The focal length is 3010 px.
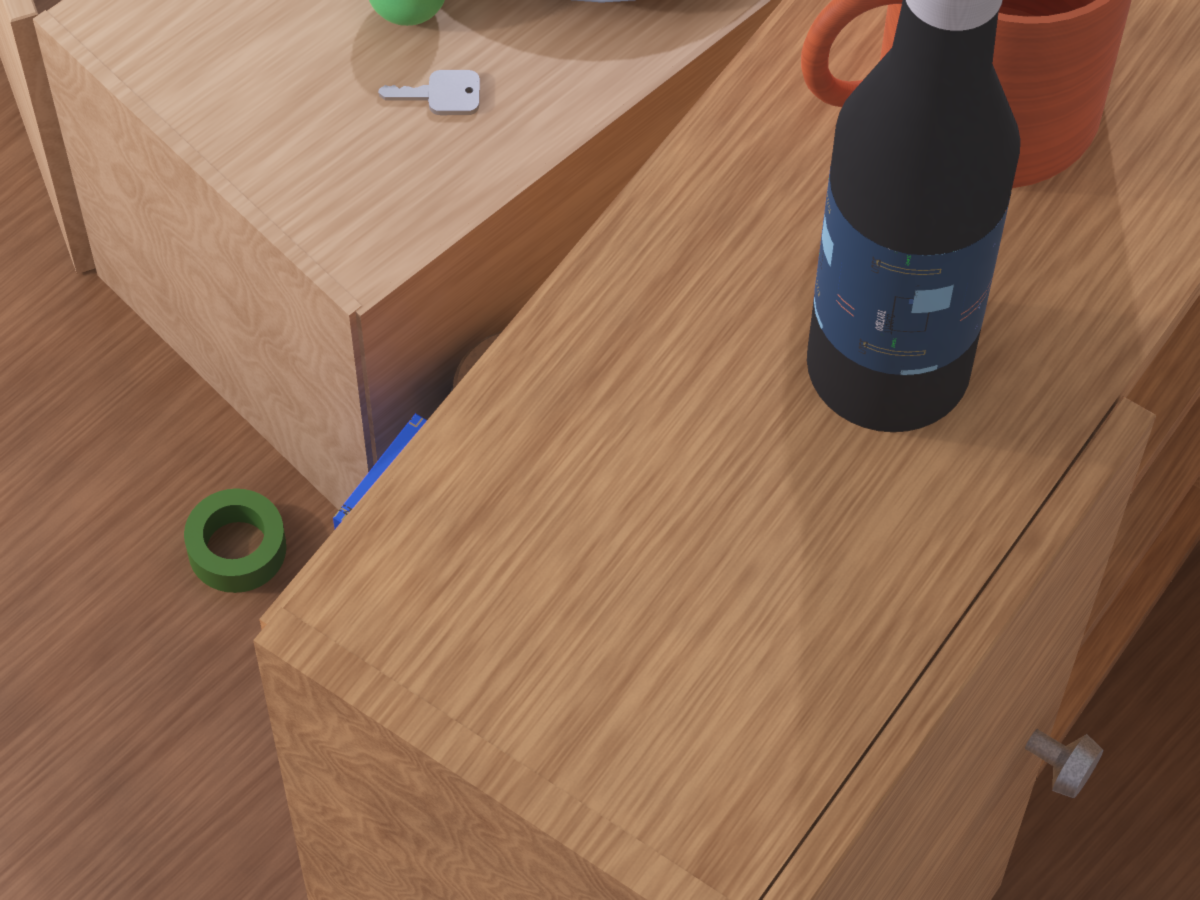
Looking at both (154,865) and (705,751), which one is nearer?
(705,751)

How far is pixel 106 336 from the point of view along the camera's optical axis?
163.9 cm

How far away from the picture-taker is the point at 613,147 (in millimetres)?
1452

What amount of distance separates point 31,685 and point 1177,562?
0.59 metres

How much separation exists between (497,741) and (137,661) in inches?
22.15

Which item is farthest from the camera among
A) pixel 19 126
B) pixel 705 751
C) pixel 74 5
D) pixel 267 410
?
pixel 19 126

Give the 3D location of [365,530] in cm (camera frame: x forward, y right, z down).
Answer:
(105.7, -8.2, 2.8)

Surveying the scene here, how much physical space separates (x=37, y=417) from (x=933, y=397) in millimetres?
692

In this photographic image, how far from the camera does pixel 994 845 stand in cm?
136.5

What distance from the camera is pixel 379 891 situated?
117.3 cm

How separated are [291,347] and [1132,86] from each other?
1.592ft

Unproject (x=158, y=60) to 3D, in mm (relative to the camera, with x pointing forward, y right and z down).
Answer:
(1449, -213, -188)

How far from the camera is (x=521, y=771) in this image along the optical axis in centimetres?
101.1

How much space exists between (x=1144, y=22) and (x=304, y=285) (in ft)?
1.40

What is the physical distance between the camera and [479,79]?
4.739 feet

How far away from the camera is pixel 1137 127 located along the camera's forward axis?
1145 mm

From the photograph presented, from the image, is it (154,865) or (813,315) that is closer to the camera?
(813,315)

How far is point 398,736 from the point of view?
101.8 centimetres

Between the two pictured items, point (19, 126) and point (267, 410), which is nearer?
point (267, 410)

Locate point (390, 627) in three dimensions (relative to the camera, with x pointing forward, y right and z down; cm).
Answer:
(103.8, -7.2, 6.1)

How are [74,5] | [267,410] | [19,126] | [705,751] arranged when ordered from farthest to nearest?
[19,126] → [267,410] → [74,5] → [705,751]

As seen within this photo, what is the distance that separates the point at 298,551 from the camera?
157.4cm

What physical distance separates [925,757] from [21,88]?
2.449 feet
